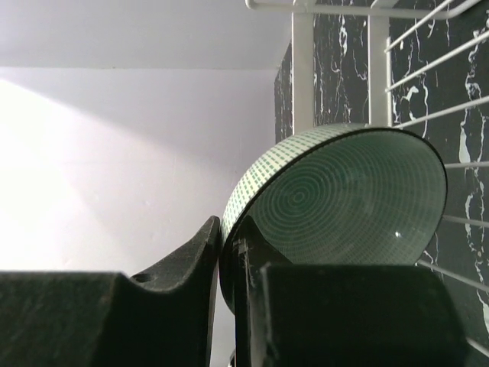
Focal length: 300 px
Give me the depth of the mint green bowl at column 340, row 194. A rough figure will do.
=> 17 cm.
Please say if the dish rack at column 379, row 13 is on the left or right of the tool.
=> Right.
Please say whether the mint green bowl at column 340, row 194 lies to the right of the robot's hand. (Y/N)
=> Y.
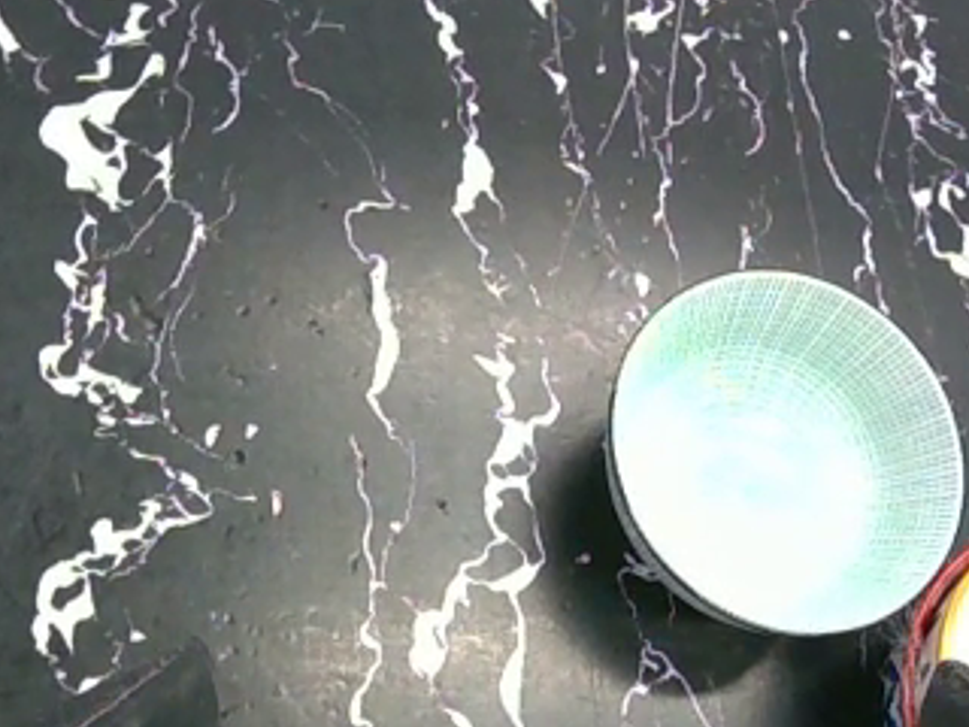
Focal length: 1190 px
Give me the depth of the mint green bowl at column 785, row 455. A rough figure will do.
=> 38 cm.
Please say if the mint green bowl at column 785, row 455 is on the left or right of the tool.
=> Right.
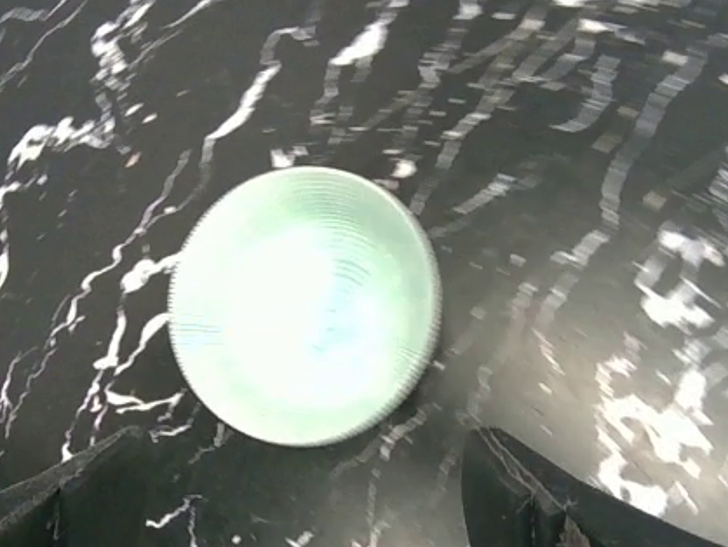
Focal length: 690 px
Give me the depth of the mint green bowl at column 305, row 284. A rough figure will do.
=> 31 cm.
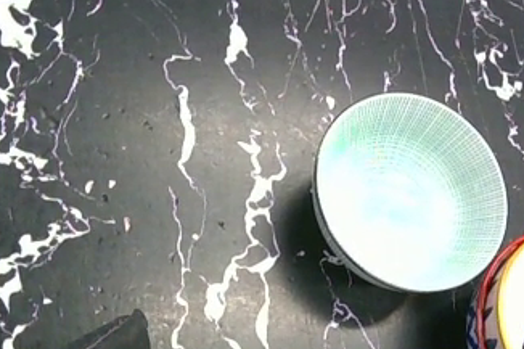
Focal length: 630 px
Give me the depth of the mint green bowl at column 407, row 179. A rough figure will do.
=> 37 cm.
